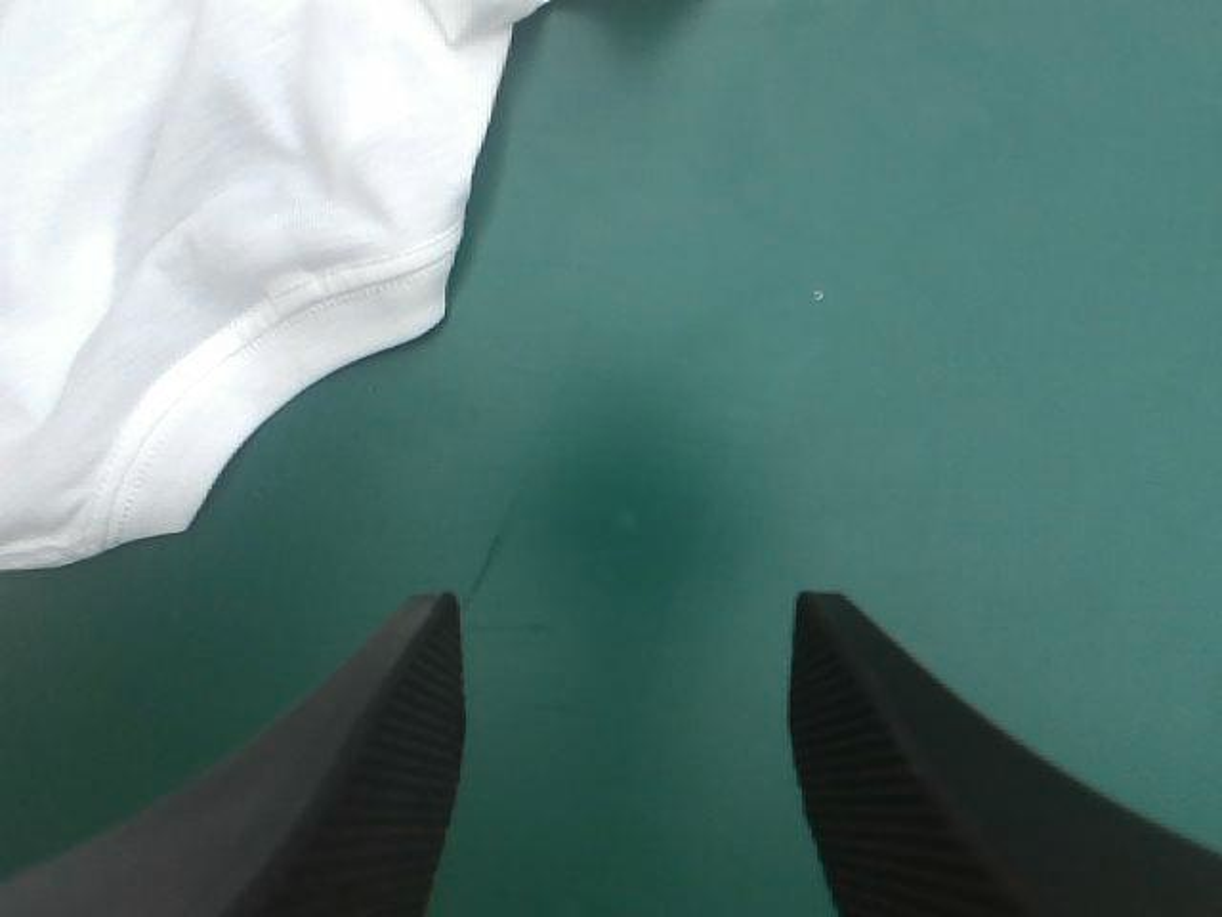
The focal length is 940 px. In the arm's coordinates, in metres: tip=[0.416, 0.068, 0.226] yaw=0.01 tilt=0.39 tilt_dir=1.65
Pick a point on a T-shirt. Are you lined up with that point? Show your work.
T-shirt: at (191, 251)
Where the gripper would land: (627, 542)
Error right in the picture ≈ -0.116 m
Error up in the picture ≈ 0.075 m
Picture right, in the arm's axes = (cos(yaw), sin(yaw)) = (cos(0.01), sin(0.01)) = (1.000, 0.010)
Picture up, in the arm's axes = (-sin(yaw), cos(yaw)) = (-0.010, 1.000)
Move = error right · picture right + error up · picture up = -0.116 · (1.000, 0.010) + 0.075 · (-0.010, 1.000) = (-0.117, 0.074) m
Goal = tip + move = (0.416, 0.068) + (-0.117, 0.074) = (0.299, 0.142) m
Distance to move = √((-0.117)² + 0.074²) = 0.138 m
Lined up (within 0.02 m)? 0.138 ≥ 0.02, so no
